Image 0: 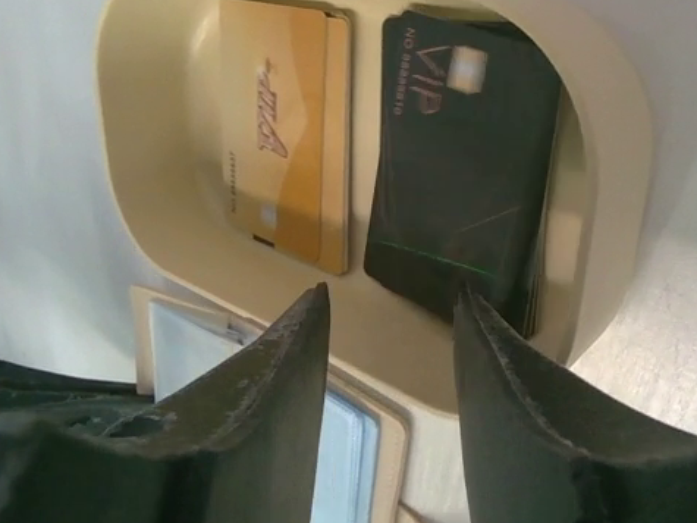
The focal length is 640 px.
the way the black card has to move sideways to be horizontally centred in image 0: left.
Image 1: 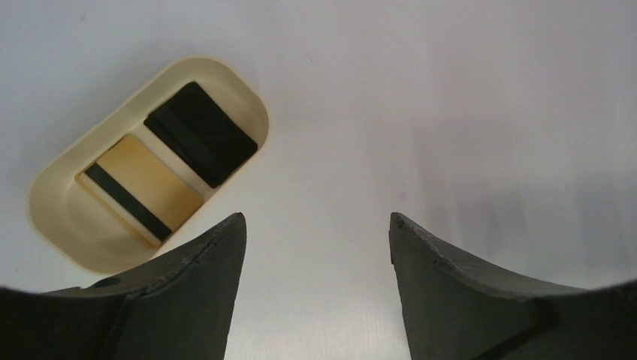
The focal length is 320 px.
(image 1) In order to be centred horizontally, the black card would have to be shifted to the right.
